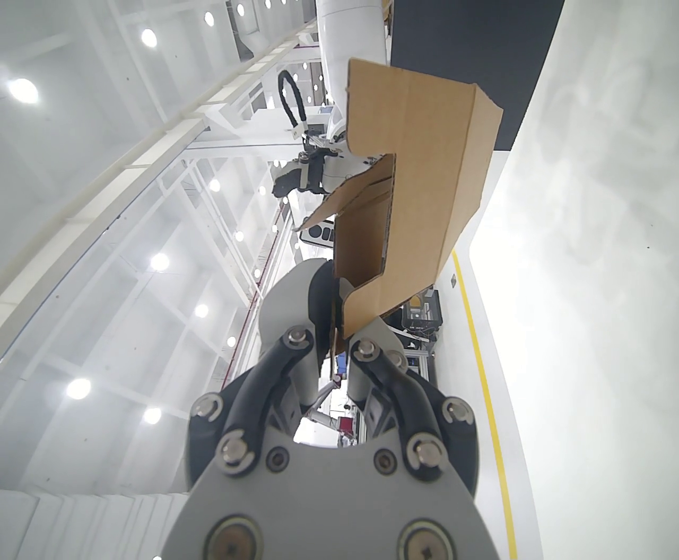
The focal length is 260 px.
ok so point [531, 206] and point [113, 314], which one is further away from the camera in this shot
point [113, 314]
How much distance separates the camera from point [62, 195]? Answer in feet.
10.4 ft
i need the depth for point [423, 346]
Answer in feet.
11.1 ft
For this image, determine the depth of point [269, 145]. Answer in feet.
18.9 ft
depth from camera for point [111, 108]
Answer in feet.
11.6 ft
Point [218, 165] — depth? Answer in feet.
19.5 ft
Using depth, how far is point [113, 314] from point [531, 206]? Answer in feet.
17.3 ft
